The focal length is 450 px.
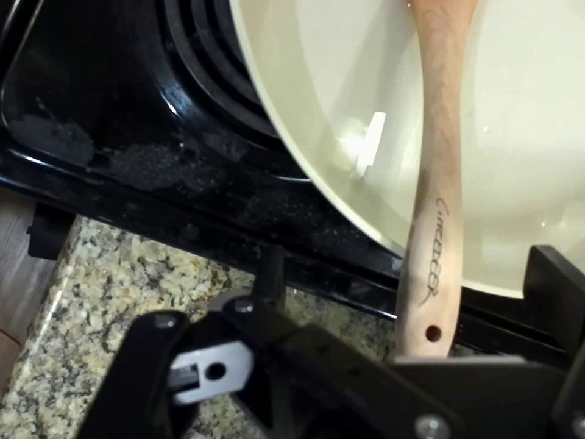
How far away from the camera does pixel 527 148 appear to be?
0.248m

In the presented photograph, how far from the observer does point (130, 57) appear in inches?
9.10

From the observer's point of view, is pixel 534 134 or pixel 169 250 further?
pixel 169 250

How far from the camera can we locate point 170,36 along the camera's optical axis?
23.0 cm

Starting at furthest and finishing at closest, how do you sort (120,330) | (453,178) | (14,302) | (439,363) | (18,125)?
(14,302)
(120,330)
(18,125)
(453,178)
(439,363)

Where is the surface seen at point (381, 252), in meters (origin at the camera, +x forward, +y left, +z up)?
(0.248, -0.050, -0.018)

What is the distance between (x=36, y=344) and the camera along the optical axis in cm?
27.0

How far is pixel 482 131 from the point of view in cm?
24.4

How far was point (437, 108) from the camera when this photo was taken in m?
0.185

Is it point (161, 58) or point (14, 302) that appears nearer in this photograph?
point (161, 58)

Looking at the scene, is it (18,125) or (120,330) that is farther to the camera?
(120,330)

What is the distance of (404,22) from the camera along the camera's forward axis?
0.779 feet

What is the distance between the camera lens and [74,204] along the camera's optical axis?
0.219 m

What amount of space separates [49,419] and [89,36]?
21.4 centimetres

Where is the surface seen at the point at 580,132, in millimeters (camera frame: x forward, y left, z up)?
(251, -169, 51)

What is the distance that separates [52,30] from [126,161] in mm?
71

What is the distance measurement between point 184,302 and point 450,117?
0.191 meters

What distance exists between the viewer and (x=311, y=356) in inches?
3.50

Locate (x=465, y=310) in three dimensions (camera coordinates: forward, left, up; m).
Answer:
(0.250, -0.100, -0.053)

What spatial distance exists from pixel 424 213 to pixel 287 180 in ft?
0.299

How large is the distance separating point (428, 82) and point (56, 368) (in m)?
0.258

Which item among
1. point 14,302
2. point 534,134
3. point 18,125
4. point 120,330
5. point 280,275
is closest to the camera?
point 280,275

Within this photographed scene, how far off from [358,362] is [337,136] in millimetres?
155
